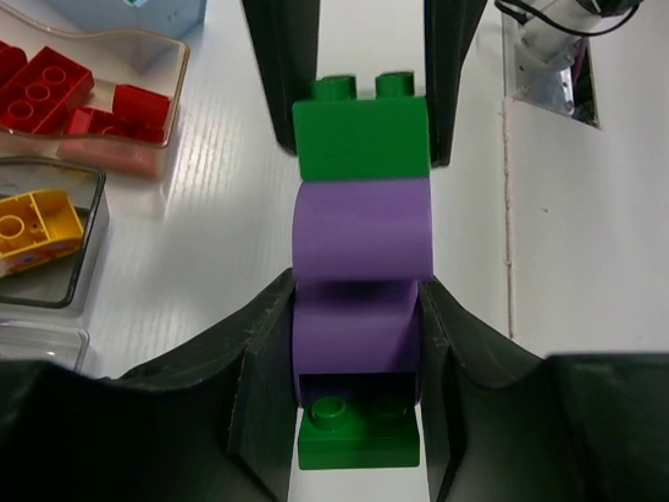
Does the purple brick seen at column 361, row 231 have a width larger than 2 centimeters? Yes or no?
yes
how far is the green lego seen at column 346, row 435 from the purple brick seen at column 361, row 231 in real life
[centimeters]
5.4 centimeters
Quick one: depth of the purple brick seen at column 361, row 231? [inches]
4.3 inches
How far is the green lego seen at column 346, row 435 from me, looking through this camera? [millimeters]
122 millimeters
